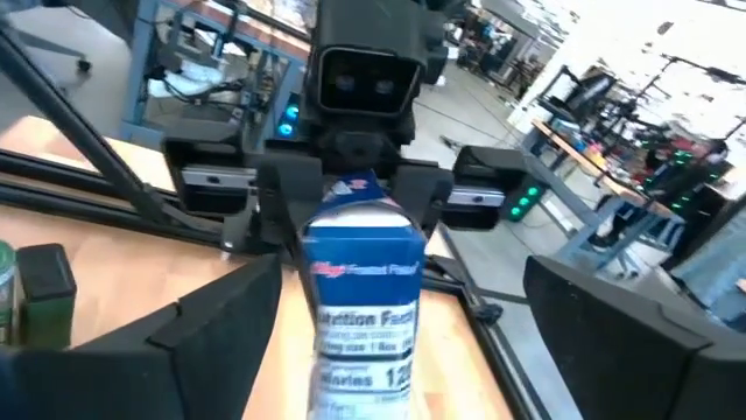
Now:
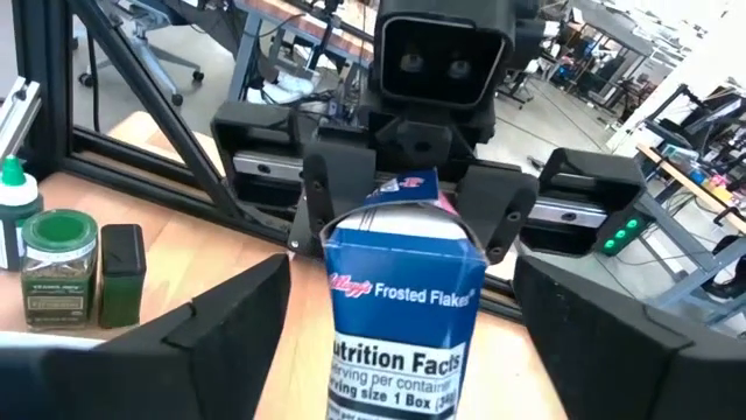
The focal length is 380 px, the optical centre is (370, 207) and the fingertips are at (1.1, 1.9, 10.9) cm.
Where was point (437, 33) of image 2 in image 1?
[366, 59]
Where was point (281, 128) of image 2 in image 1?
[228, 142]
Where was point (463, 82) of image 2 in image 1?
[388, 96]
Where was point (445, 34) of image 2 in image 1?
[373, 60]
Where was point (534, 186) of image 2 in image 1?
[450, 178]
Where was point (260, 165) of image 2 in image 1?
[209, 176]
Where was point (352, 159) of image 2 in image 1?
[302, 167]
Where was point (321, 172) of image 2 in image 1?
[273, 180]
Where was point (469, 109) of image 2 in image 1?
[394, 117]
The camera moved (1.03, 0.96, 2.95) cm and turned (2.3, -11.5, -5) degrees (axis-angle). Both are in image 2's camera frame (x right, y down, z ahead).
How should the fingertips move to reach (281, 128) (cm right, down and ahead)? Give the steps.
In image 1: (228, 142)
Lens distortion: small
Without the rotation = (228, 142) rotated by (-2.3, 11.5, 5) degrees = (315, 152)
Disparity in x = 315 − 281 = 34 px
Pixels from centre = 315 − 370 = -55 px
Depth = (focal length × move right − pixels from centre × move ahead) / disparity = (380 × 1.03 − (-55) × 2.95) / 34 = (391.4 − (-162.25)) / 34 = 553.65 / 34 = 16.3 cm
Right of the camera = (x − centre x) × depth / focal length = (281 − 370) × 16.3 / 380 = -3.8 cm
Down from the camera = (y − centre y) × depth / focal length = (128 − 207) × 16.3 / 380 = -3.4 cm
Offset = (right, down, depth) − fingertips = (-3.8, -3.4, 16.3) − (1.1, 1.9, 10.9) = (-4.9, -5.3, 5.4) cm
Between the fingers? no
